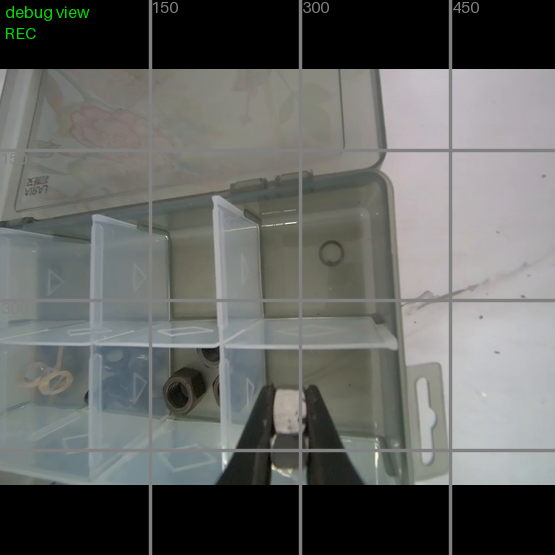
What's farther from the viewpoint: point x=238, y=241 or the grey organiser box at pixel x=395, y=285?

Point x=238, y=241

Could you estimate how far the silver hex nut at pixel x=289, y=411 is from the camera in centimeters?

8.4 centimetres

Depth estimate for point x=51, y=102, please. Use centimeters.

21.2 centimetres

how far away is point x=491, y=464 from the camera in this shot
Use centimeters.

12.4 centimetres

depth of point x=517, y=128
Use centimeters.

11.8 centimetres

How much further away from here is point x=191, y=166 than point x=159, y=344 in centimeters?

6.0 centimetres

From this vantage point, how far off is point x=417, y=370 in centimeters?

9.5 centimetres

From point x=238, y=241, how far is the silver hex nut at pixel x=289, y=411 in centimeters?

7.8 centimetres

